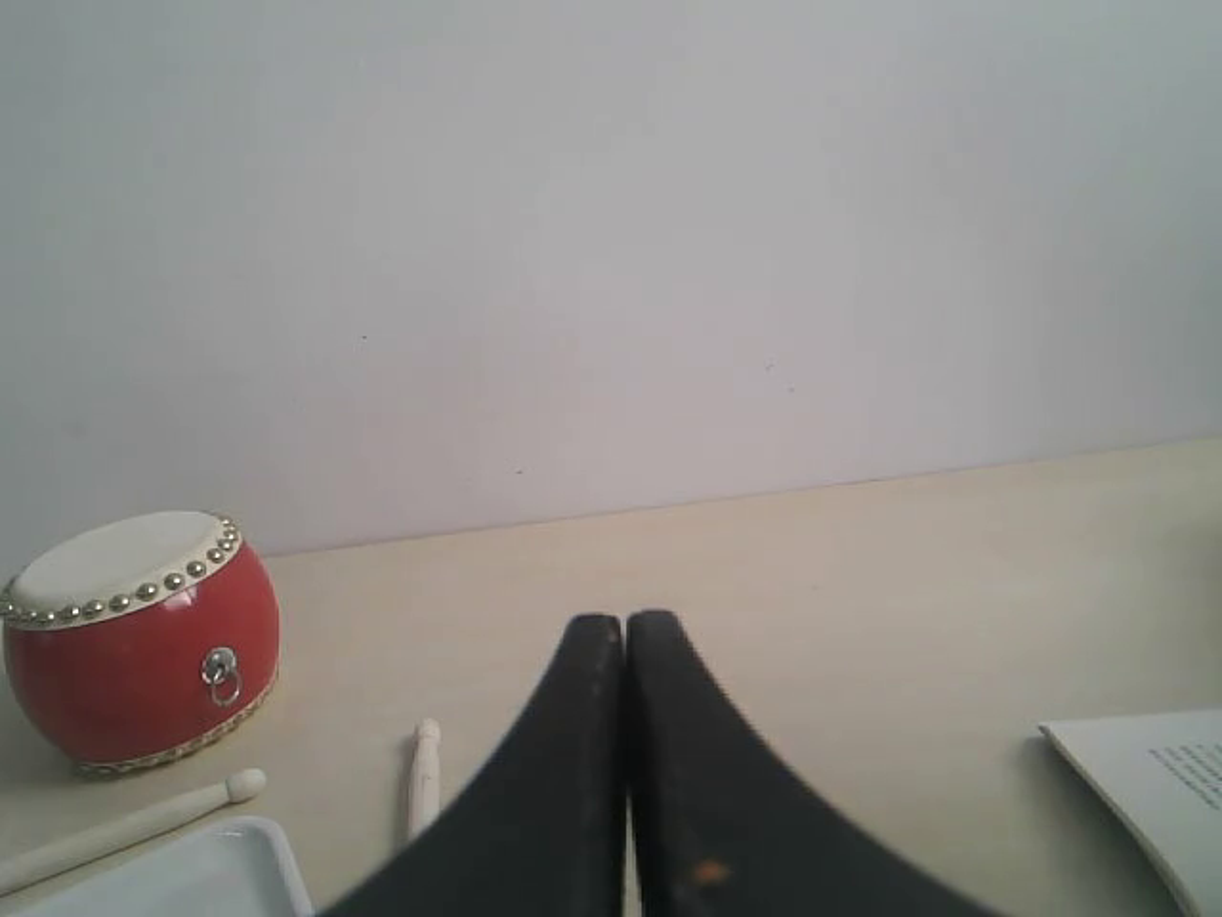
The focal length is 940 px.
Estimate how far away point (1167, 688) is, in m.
0.444
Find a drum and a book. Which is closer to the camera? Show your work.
Drum: pixel (142, 629), depth ≈ 47.5 cm
Book: pixel (1152, 765), depth ≈ 39.4 cm
Depths: 39.4 < 47.5
Closer: book
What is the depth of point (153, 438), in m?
0.695
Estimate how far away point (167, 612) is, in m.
0.481
